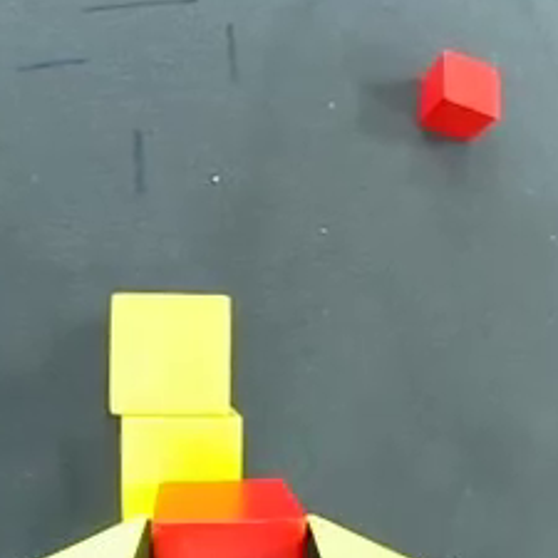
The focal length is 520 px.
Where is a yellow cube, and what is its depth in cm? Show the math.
Position in the image: (167, 338)
Edge pixels: (110, 354), (229, 354)
Size in pixels = 229 - 110 = 119 px
Actual size ~ 3.0 cm
Distance = focal length * actual size / size in pixels = 520 * 3.0 / 119 = 13.1 cm
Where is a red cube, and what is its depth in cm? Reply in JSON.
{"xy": [460, 102], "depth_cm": 20.5}
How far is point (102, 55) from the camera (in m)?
0.225
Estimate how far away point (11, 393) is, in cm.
21.1
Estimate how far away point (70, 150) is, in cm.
22.1
